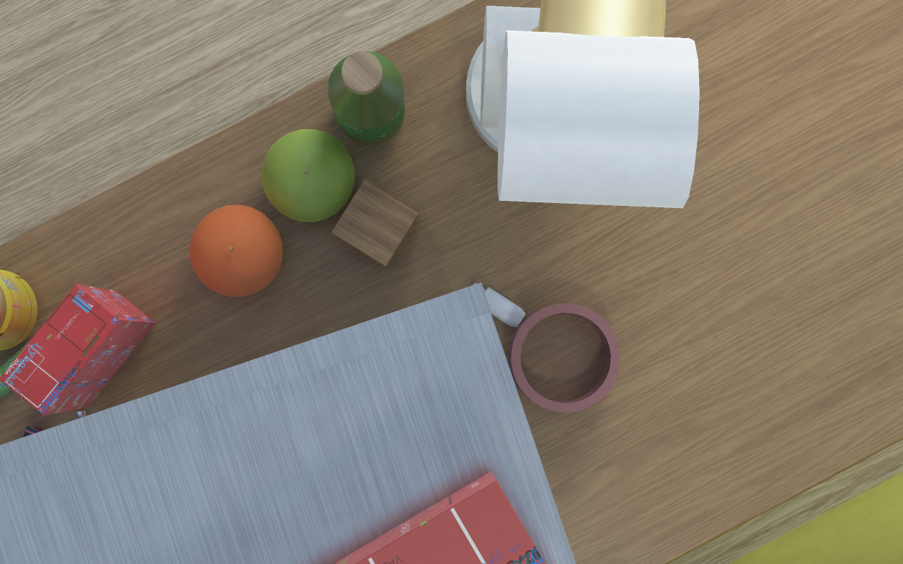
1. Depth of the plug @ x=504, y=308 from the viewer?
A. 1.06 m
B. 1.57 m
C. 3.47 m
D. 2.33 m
B. 1.57 m
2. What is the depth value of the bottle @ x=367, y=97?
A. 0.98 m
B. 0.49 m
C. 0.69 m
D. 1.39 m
D. 1.39 m
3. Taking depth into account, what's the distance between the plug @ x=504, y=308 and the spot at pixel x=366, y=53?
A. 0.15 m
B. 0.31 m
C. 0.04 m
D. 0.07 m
B. 0.31 m
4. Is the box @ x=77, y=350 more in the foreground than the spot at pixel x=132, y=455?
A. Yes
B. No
B. No
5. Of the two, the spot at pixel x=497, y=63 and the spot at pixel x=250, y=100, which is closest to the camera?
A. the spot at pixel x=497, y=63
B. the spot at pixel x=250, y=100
A. the spot at pixel x=497, y=63
